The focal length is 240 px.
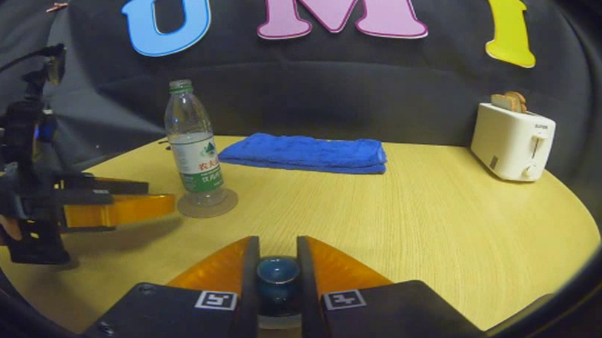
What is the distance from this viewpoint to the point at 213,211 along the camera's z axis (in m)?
0.35

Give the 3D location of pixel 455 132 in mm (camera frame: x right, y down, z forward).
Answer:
(424, -112, 562)

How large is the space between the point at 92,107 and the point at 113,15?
449mm

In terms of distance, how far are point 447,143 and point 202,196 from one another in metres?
0.62

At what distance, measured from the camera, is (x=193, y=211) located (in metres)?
0.35

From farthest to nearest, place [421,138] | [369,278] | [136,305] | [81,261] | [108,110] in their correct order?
[108,110] > [421,138] > [81,261] > [369,278] > [136,305]

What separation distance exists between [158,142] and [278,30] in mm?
581

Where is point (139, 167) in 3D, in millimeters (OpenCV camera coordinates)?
(-419, -5, 536)

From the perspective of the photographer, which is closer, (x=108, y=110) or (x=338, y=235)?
(x=338, y=235)

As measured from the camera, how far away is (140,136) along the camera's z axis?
0.78 meters

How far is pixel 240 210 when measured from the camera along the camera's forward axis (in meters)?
0.36

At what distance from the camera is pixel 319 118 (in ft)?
2.06

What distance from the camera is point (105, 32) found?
0.51 m

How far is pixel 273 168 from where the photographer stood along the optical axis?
504 millimetres

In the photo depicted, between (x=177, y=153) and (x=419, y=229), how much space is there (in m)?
0.35

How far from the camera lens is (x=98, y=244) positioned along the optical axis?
245 mm

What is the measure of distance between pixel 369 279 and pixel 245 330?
0.191 feet

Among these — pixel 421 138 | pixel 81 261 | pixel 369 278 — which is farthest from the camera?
pixel 421 138

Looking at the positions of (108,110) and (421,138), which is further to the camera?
(108,110)

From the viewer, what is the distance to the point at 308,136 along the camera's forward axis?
668 millimetres

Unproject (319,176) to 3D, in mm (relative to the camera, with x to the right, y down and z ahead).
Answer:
(37, 14, 465)

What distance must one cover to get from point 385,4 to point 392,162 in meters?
0.41

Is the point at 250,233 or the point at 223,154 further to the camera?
the point at 223,154
